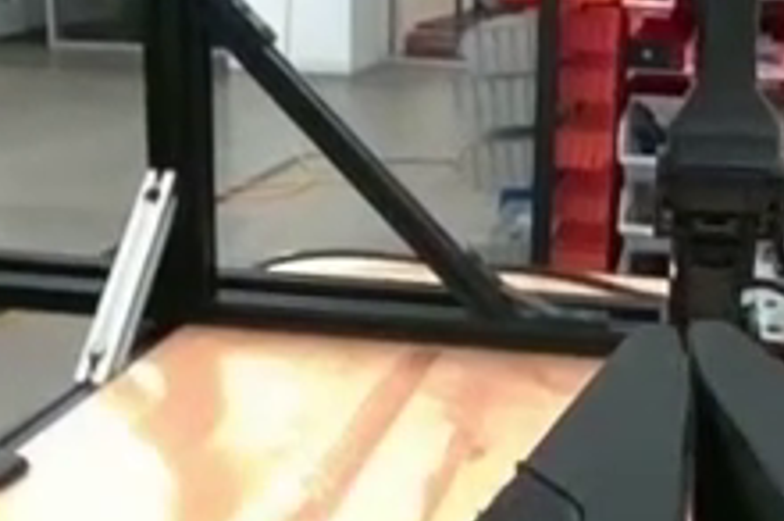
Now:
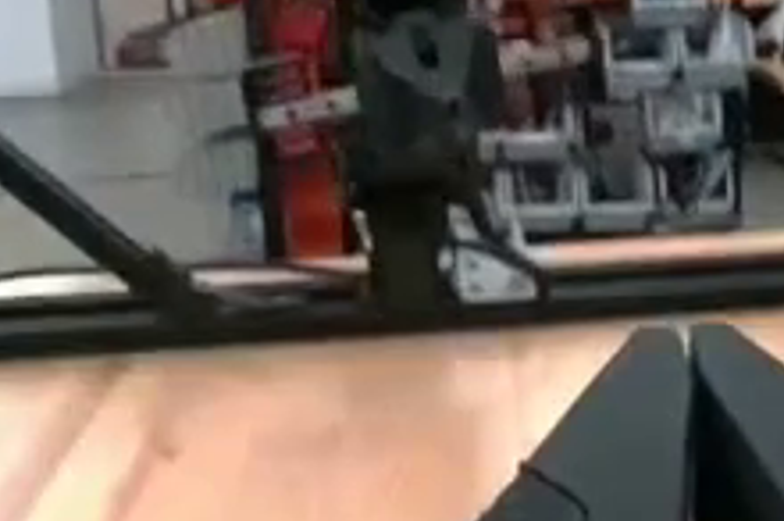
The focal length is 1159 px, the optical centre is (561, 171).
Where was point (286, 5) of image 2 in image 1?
[578, 12]
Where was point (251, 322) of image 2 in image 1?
[551, 332]
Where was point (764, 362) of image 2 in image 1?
on the gripper
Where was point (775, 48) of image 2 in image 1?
out of view
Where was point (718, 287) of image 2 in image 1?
out of view
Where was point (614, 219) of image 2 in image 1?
out of view
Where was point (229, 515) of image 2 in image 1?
out of view
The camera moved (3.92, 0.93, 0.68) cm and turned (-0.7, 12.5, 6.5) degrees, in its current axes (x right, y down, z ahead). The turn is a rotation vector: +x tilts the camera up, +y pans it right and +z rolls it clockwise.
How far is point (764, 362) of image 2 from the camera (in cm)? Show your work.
In image 1: it moves with the camera, so can't triangulate
Depth by eye: about 9.4 cm
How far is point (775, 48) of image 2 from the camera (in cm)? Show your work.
In image 1: out of view, so can't triangulate
Depth by eye: about 244.1 cm
